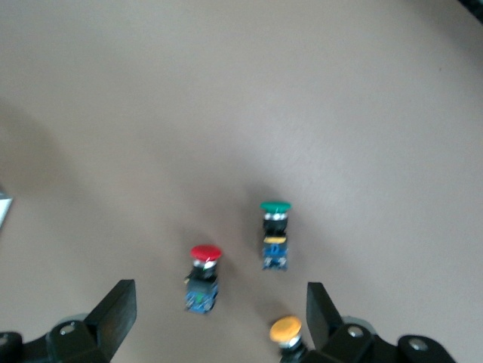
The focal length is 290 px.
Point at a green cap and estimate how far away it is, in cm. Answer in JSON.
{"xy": [272, 207], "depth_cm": 34.4}
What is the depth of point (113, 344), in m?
0.12
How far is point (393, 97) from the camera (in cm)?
34.7
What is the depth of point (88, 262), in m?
0.41
